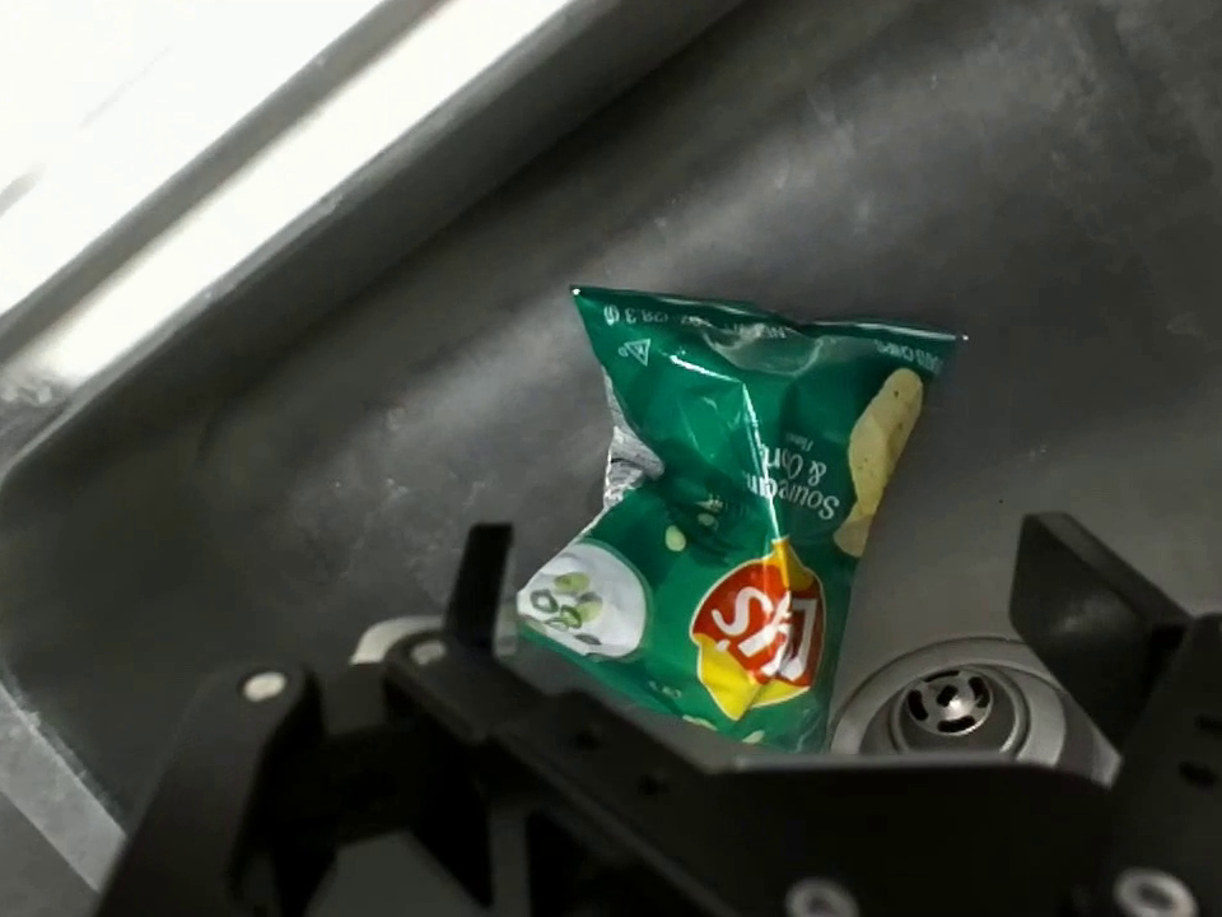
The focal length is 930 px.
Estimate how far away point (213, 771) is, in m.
0.093
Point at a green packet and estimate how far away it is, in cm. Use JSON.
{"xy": [686, 600], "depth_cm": 26.4}
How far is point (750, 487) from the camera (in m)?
0.266
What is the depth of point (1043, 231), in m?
0.292
